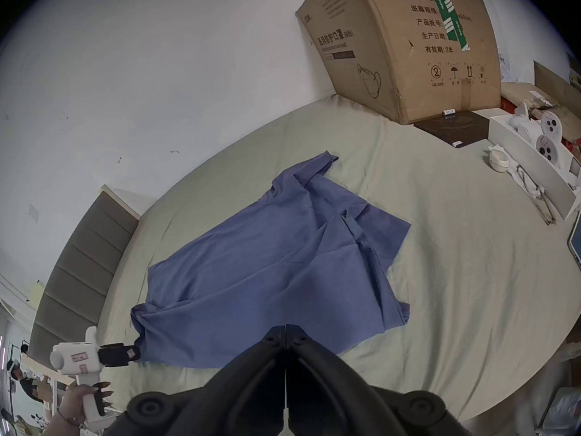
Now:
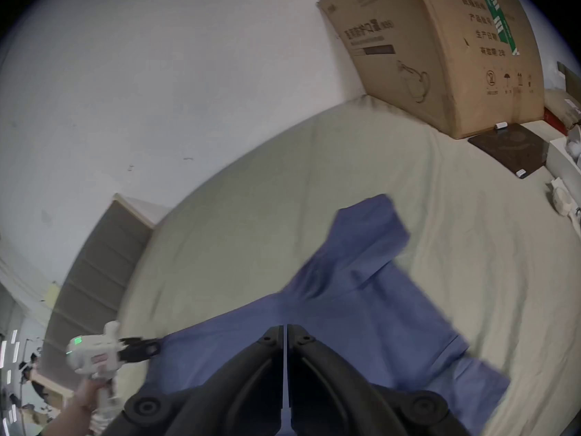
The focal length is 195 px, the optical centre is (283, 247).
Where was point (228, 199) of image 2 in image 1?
[211, 183]
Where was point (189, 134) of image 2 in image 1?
[176, 129]
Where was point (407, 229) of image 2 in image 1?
[350, 185]
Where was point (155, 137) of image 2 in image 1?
[145, 131]
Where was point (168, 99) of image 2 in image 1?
[159, 97]
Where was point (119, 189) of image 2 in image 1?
[106, 180]
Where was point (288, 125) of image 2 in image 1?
[265, 121]
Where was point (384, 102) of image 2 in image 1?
[349, 99]
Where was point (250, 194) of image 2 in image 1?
[231, 177]
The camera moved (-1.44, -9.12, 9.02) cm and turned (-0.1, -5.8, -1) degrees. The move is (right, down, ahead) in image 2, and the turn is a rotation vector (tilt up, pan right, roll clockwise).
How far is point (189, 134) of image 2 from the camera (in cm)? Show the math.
In image 1: (176, 129)
Lens distortion: too large to triangulate
Depth by eye ≈ 79.7 cm
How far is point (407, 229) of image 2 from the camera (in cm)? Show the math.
In image 1: (350, 185)
Lens distortion: too large to triangulate
Depth by eye ≈ 25.1 cm
